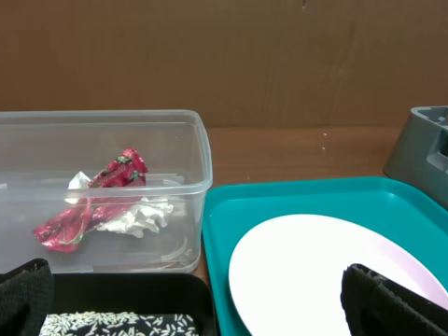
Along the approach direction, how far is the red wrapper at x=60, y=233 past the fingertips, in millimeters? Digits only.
146

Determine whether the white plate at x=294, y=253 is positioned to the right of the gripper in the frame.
Yes

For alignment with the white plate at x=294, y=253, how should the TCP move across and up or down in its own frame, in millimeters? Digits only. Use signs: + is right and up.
[98, -142]

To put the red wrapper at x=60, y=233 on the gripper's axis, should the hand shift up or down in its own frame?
down

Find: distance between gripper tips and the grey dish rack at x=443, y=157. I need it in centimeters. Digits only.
43.1

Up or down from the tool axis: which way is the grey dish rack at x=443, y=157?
down

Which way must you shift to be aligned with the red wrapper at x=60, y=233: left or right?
left

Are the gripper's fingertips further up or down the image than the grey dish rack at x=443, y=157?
Down

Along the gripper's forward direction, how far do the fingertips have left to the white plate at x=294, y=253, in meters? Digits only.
0.169

